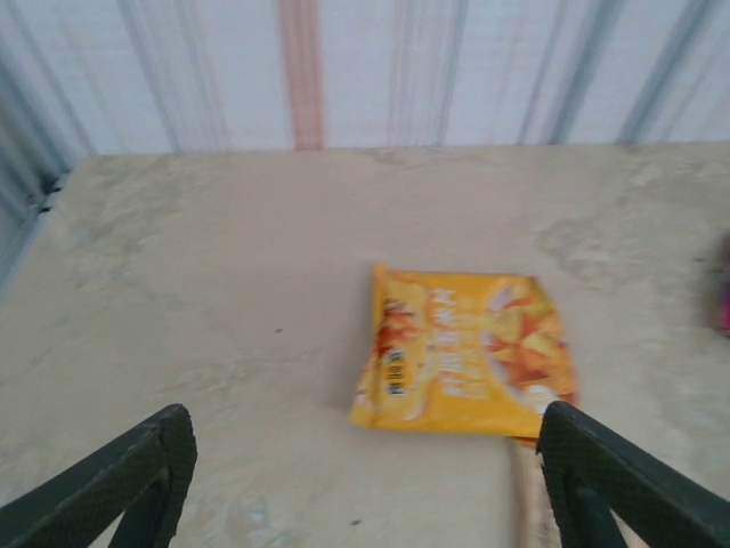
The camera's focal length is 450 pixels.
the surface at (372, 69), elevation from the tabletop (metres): 0.086
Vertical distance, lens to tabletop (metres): 0.294
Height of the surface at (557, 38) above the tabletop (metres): 0.112
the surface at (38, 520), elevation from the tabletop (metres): 0.231
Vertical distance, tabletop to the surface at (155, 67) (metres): 0.094
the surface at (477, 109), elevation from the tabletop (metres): 0.042
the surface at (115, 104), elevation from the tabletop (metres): 0.059
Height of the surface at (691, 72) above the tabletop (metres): 0.078
